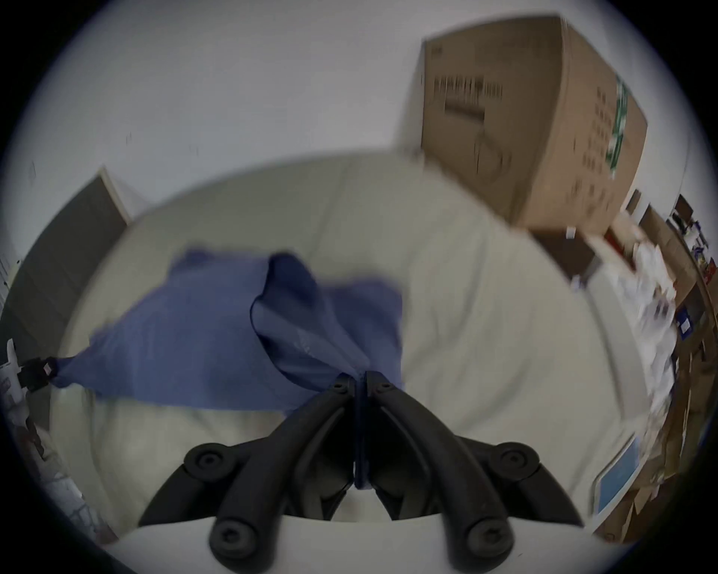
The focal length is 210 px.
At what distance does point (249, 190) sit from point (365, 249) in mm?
427

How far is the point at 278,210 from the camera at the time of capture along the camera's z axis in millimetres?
409

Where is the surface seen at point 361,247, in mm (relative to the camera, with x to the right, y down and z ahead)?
(4, -60, 317)

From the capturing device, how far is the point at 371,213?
38.2cm

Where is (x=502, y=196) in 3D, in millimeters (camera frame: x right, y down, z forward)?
(313, -198, 366)

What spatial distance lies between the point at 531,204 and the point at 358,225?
0.35 meters

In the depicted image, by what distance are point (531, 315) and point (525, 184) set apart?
0.26 m

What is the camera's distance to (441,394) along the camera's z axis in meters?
0.18

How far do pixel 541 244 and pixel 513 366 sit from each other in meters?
0.30

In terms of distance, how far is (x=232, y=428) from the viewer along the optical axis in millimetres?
156

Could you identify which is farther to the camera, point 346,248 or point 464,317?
point 346,248

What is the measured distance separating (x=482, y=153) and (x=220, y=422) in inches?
26.61

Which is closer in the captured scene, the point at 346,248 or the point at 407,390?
the point at 407,390

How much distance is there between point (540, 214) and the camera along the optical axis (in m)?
0.32

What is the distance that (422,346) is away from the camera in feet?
0.70

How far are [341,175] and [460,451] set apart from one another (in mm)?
590

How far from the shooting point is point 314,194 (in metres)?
0.45

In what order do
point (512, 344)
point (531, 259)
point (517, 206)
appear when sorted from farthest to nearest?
point (517, 206), point (531, 259), point (512, 344)

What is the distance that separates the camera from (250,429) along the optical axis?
157mm

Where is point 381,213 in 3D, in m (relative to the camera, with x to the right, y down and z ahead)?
(0.043, -0.139, 0.381)

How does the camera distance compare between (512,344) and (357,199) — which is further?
(357,199)

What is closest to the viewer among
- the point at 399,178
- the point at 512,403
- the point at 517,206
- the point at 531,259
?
the point at 512,403

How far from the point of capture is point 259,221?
38.9 cm
